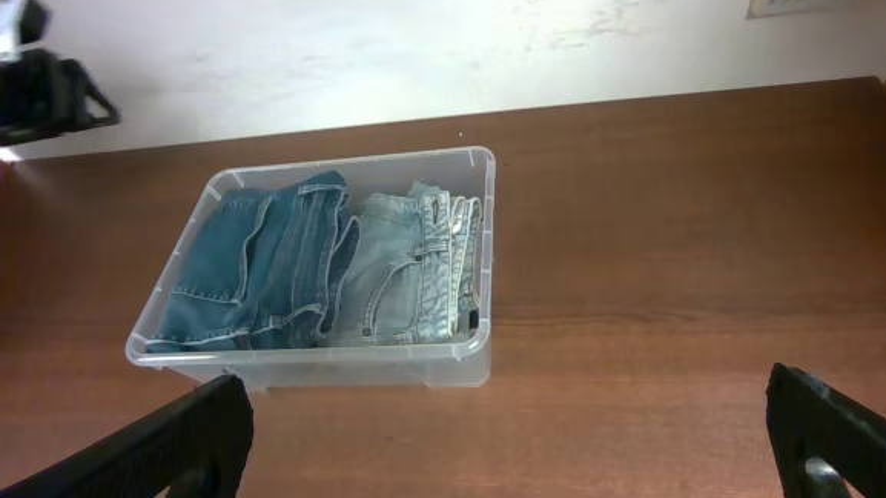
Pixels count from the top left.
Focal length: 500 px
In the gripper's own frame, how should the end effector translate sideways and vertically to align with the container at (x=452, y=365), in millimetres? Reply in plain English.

You'd move 37 millimetres to the left and 272 millimetres down.

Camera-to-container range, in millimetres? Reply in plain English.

I'd estimate 505 millimetres.

